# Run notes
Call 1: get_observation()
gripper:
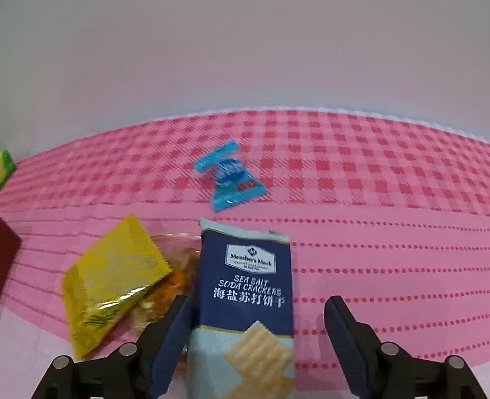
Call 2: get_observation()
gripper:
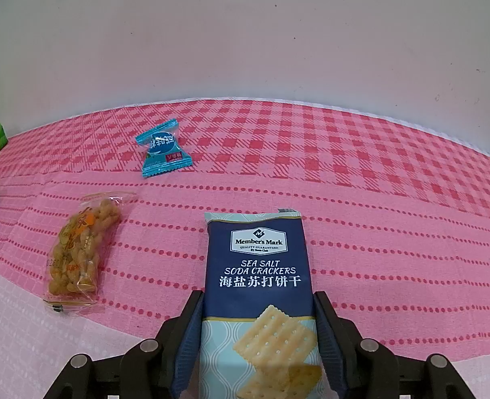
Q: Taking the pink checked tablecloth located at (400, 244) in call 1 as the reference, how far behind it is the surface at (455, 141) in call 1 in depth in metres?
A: 0.093 m
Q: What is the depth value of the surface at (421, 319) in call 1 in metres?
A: 0.112 m
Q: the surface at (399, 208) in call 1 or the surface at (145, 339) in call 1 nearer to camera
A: the surface at (145, 339) in call 1
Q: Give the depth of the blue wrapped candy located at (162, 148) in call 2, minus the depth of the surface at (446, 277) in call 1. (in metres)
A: 0.075 m
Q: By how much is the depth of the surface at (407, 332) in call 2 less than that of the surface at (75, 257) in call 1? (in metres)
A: 0.081 m
